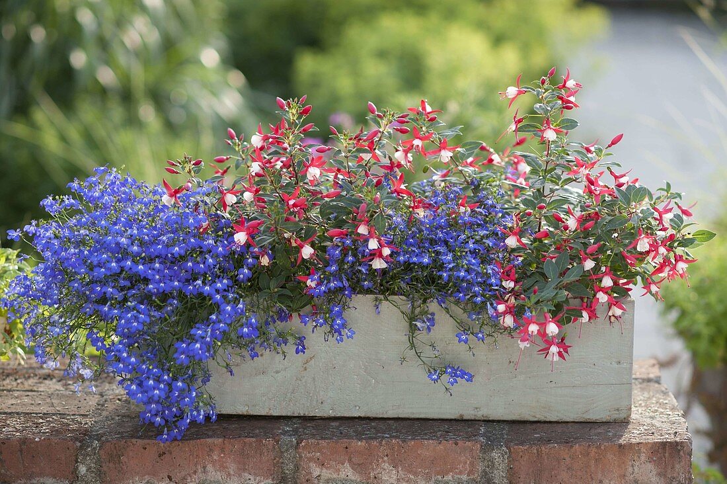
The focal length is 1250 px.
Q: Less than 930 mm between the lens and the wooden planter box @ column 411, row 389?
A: nope
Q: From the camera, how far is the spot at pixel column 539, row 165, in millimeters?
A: 1723 mm
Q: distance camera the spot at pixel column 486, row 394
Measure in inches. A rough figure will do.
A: 68 in
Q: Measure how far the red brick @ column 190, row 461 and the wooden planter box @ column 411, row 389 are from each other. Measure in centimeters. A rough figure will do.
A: 32 cm
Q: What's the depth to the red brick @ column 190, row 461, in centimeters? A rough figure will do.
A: 168 cm
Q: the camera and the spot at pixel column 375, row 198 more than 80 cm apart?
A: yep
